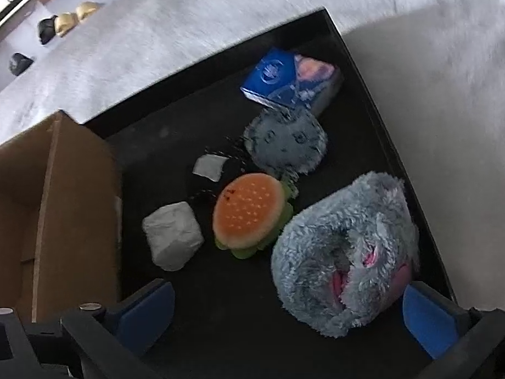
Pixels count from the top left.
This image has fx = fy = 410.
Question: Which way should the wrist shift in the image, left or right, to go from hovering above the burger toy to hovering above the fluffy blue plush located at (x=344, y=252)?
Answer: Right

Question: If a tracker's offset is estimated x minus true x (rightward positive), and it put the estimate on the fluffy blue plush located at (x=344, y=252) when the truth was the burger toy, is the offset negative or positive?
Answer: Positive

